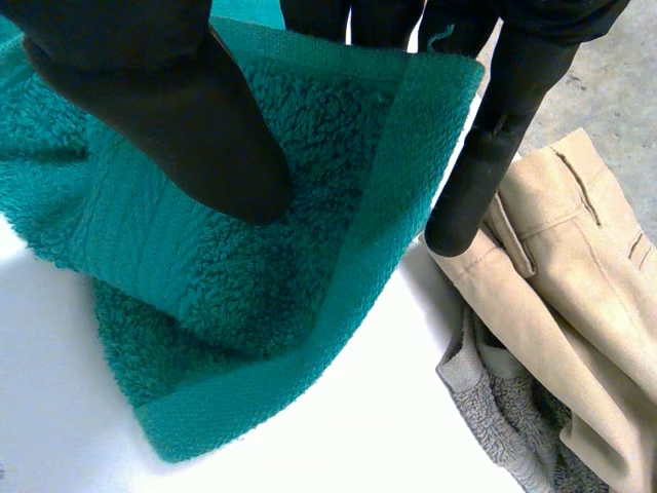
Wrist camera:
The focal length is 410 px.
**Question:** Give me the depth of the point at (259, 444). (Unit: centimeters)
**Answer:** 15.7 centimeters

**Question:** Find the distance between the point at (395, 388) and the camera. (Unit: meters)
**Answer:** 0.216 meters

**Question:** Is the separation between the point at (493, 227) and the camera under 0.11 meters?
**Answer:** no

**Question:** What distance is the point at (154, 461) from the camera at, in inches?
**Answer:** 5.2 inches

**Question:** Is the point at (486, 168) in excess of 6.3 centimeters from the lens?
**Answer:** yes

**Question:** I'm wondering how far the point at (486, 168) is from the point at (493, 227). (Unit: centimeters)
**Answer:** 12.3 centimeters

